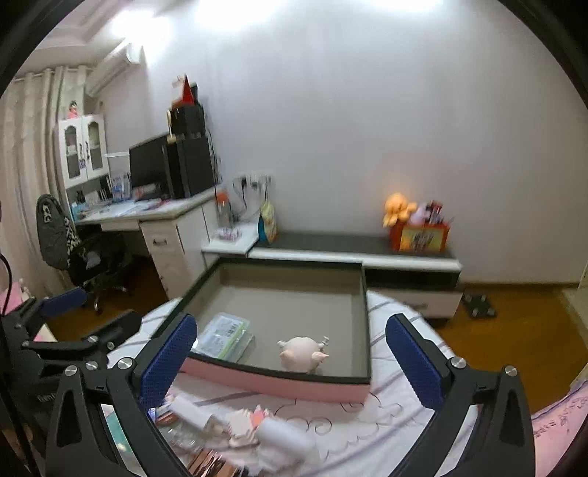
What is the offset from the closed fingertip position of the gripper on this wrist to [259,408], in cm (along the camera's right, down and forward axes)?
(-3.2, 13.1, 6.9)

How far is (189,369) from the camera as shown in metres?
0.24

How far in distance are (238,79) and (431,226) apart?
143.7 cm

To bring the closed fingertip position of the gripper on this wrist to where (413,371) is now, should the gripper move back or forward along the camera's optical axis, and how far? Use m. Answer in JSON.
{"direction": "back", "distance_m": 0.054}

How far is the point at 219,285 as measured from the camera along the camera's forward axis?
0.43m

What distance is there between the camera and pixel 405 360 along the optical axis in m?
0.08

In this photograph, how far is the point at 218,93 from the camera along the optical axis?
45.75 inches

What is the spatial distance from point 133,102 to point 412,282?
8.216 feet

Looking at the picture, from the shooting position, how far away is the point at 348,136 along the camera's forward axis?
3.697ft

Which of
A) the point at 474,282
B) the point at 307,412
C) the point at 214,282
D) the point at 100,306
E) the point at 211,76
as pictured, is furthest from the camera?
the point at 100,306

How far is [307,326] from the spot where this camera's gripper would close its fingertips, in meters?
0.21

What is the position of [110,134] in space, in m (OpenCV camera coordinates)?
(-1.788, -1.168, 1.503)

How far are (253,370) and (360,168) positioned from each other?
123.4cm

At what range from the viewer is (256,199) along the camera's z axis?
1.43 metres

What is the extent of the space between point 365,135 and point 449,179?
575 millimetres

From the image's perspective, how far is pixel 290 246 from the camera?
50.26 inches

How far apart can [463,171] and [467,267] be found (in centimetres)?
68.4

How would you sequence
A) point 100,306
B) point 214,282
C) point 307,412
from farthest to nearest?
1. point 100,306
2. point 214,282
3. point 307,412

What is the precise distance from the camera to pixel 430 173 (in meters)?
1.08

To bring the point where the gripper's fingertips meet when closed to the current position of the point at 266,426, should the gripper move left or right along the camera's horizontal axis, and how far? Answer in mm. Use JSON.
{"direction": "left", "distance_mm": 21}

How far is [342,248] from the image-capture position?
1.21 meters

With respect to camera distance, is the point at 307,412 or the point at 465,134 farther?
the point at 465,134

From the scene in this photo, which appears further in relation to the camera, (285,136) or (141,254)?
(141,254)

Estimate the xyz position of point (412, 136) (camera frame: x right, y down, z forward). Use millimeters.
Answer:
(695, -647, 1021)

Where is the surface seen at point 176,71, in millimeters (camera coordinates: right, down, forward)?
(-834, -1337, 1125)

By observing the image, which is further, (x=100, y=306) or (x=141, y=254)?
(x=141, y=254)

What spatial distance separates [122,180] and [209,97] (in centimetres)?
120.2
